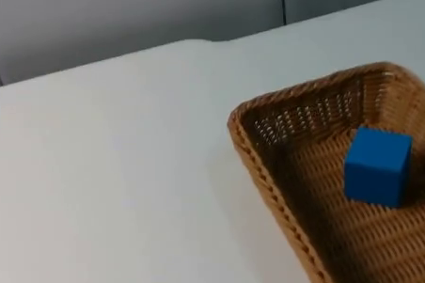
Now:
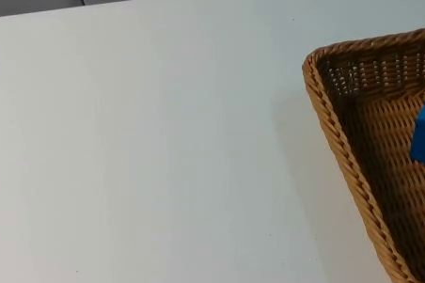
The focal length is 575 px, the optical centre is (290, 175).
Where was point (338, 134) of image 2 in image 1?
[270, 189]
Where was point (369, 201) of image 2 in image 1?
[309, 253]
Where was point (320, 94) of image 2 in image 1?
[248, 150]
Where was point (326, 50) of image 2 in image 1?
[249, 105]
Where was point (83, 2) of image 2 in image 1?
[0, 82]
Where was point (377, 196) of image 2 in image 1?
[317, 245]
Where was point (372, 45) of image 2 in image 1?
[292, 94]
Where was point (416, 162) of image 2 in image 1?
[351, 200]
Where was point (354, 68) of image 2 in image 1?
[279, 117]
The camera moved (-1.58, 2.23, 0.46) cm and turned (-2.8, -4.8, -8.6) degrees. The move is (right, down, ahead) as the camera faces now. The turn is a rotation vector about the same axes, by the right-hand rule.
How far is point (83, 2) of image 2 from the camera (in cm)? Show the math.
In image 1: (0, 82)
Lens distortion: small
With the camera's turn undone = (0, 82) rotated by (2.8, 4.8, 8.6) degrees = (74, 19)
Parallax in y = 19 − 2 = 17 px
Pixels from centre = 19 − 175 = -156 px
Depth = (focal length × move down − pixels from centre × move ahead) / parallax = (575 × 2.23 − (-156) × 0.46) / 17 = (1282.25 − (-71.76)) / 17 = 1354.01 / 17 = 79.6 cm
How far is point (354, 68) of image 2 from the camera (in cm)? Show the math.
In image 1: (279, 117)
Lens distortion: small
With the camera's turn undone = (279, 117) rotated by (2.8, 4.8, 8.6) degrees = (338, 91)
Parallax in y = 91 − 68 = 23 px
Pixels from centre = 91 − 175 = -84 px
Depth = (focal length × move down − pixels from centre × move ahead) / parallax = (575 × 2.23 − (-84) × 0.46) / 23 = (1282.25 − (-38.64)) / 23 = 1320.89 / 23 = 57.4 cm
